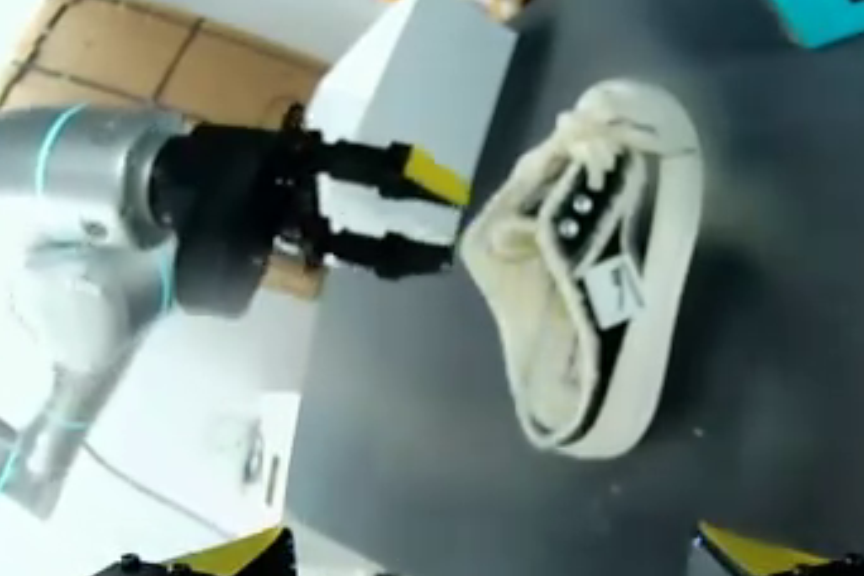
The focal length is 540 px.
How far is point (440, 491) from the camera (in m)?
0.456
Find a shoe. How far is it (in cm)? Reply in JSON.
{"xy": [577, 253], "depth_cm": 27.9}
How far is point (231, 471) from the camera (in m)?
1.497
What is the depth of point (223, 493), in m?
1.478
